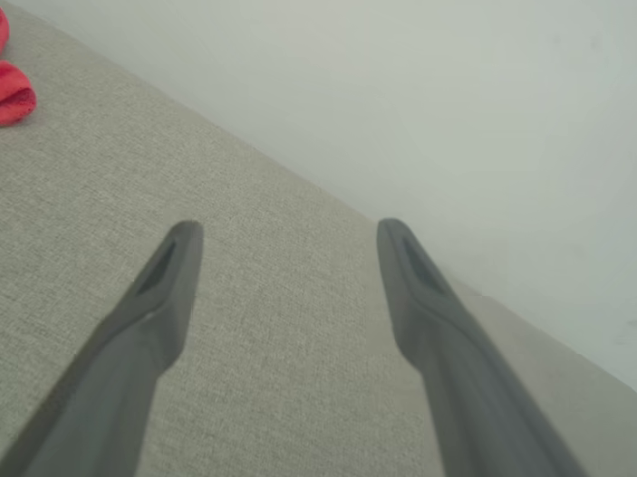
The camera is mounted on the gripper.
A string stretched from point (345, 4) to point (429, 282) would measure 54 cm.
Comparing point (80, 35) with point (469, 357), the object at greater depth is point (80, 35).
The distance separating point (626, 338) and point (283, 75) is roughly 77 cm.
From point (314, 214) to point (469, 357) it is 36 cm.
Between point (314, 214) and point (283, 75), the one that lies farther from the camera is point (283, 75).
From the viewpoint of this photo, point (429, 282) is 9 cm away.
